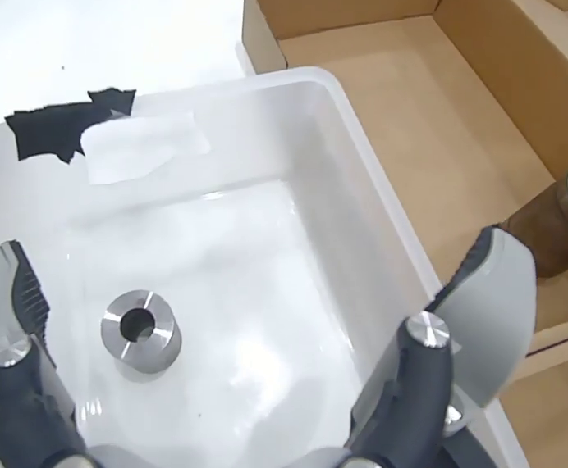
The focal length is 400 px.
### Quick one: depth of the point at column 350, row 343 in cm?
26.0cm

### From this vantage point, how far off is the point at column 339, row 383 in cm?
25.1cm

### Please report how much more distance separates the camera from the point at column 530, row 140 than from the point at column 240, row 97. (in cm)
13.4cm

